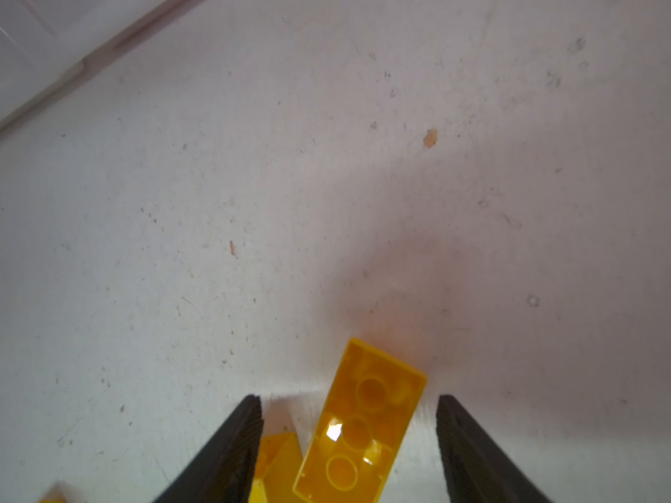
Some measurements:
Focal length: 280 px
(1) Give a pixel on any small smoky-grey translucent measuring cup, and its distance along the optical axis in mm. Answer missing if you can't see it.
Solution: missing
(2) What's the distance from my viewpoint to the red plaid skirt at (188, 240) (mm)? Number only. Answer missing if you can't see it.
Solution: missing
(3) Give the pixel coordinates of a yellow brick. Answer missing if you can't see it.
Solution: (359, 431)
